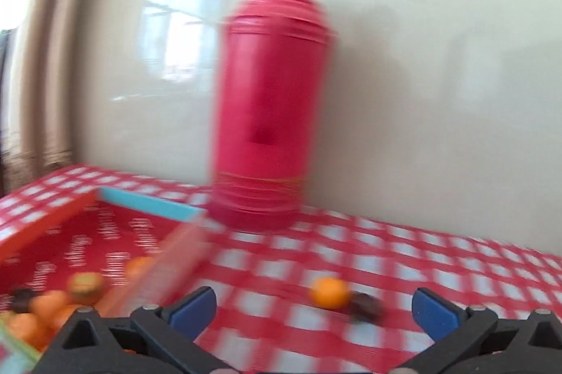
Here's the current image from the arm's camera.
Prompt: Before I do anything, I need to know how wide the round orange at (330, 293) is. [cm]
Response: 3.9 cm wide.

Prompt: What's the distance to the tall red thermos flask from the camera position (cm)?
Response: I'd estimate 29.2 cm.

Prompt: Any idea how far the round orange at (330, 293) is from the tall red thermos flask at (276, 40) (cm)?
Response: It's about 27.4 cm.

